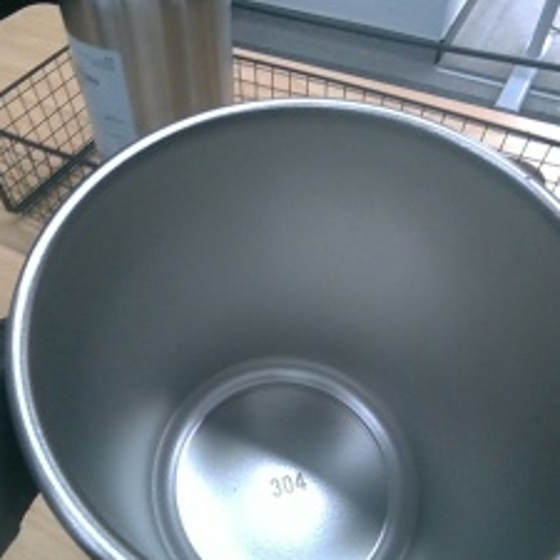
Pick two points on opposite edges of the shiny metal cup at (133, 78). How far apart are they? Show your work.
Real span ~ 8.0 cm
Edge pixels: (78, 78), (230, 78)
Span in the image = 230 - 78 = 152 px
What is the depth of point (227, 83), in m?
0.301
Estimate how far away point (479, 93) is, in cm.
162.3
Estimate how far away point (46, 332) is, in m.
0.070
